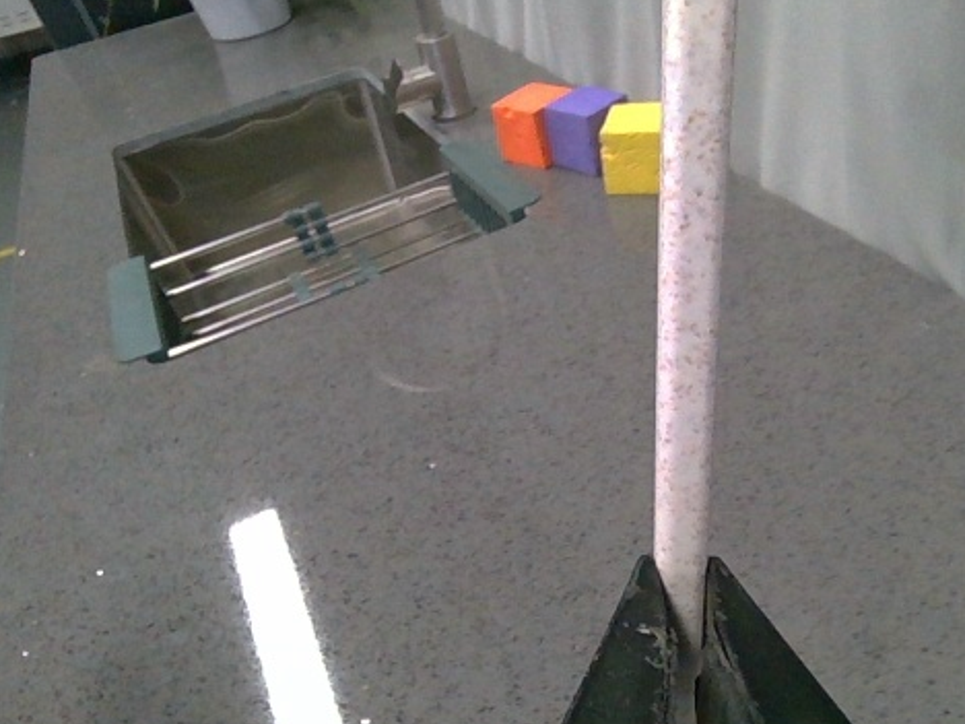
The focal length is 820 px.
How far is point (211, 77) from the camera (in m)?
1.27
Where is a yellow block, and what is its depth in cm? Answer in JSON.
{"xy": [634, 128], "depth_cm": 71.3}
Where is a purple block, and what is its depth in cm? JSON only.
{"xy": [574, 118], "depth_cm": 76.0}
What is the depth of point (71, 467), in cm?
57.8
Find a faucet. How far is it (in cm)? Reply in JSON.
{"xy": [440, 79], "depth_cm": 92.7}
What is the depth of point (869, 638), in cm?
37.7
